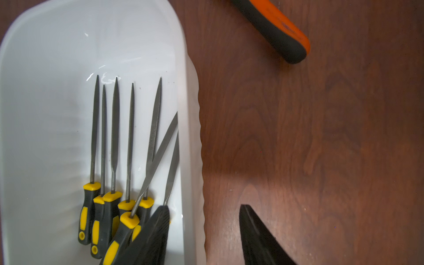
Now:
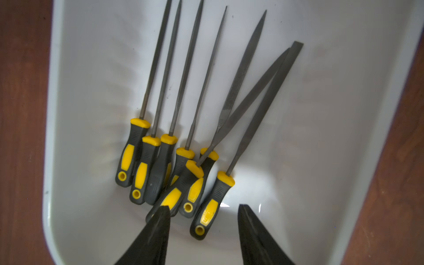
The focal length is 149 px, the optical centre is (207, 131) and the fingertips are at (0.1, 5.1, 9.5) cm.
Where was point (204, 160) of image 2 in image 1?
[136, 209]
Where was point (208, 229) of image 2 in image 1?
out of view
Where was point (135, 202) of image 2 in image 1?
[94, 257]
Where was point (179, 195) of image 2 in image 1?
[116, 248]
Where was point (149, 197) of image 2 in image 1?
[102, 251]
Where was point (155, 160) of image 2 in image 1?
[103, 217]
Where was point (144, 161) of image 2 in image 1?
[97, 219]
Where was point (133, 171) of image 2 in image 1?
[90, 229]
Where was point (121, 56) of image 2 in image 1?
[66, 140]
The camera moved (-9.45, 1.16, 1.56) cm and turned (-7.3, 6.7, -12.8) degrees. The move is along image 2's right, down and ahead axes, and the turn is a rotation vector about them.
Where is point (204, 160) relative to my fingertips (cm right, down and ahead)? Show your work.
Match in image 1: (136, 209)
Lens distortion: small
Without the rotation = (136, 209) rotated by (7.3, -6.7, 12.8) degrees = (104, 171)
Parallax in x = 104 - 204 = -100 px
Pixels from centre = 104 - 207 = -103 px
Depth = (focal length * move right - pixels from centre * move ahead) / parallax = (149 * (-9.45) - (-103) * 1.56) / (-100) = (-1408.05 - (-160.68)) / (-100) = -1247.37 / (-100) = 12.5 cm
Right of the camera = (x - centre x) * depth / focal length = (204 - 207) * 12.5 / 149 = -0.3 cm
Down from the camera = (y - centre y) * depth / focal length = (160 - 131) * 12.5 / 149 = 2.4 cm
Offset = (right, down, depth) - fingertips = (-0.3, 2.4, 12.5) - (0.1, 5.1, 9.5) = (-0.4, -2.7, 3.0) cm
If I closed now, would that point be between the fingertips? no
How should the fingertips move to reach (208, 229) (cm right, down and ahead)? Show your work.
Match in image 1: out of view, so can't triangulate
Estimated depth: about 12.5 cm
Right of the camera: about 0.1 cm
Down from the camera: about 7.7 cm
Offset = (right, down, depth) - fingertips = (0.1, 7.7, 12.5) - (0.1, 5.1, 9.5) = (0.0, 2.6, 3.0) cm
If I closed now, would that point be between the fingertips? no
